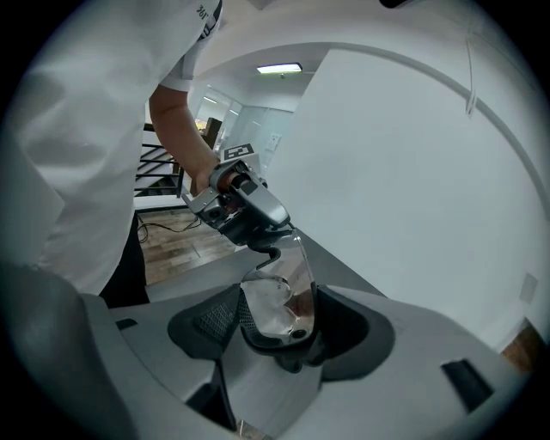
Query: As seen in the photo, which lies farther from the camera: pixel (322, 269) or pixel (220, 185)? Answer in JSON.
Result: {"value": "pixel (322, 269)"}
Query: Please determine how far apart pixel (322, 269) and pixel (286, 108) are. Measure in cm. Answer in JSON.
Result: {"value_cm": 345.4}
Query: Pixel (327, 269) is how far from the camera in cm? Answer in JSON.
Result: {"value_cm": 61.9}
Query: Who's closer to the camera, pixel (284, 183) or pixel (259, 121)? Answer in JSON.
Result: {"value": "pixel (284, 183)"}
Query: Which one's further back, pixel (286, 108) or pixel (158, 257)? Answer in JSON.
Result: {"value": "pixel (286, 108)"}
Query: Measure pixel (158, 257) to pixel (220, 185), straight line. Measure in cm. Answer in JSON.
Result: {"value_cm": 132.2}
